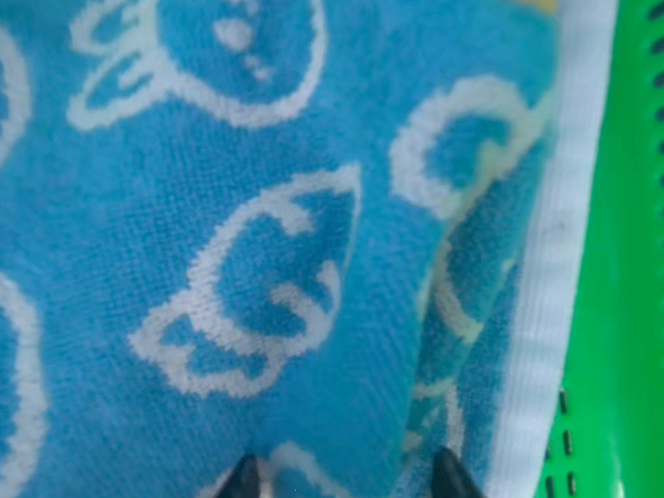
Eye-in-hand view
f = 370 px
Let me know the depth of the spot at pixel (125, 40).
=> Around 9.3 centimeters.
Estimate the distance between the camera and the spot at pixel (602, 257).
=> Around 10.4 centimeters.
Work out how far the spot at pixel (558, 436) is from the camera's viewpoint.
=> Around 10.7 centimeters.
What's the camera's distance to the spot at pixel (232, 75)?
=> Around 8.9 centimeters.
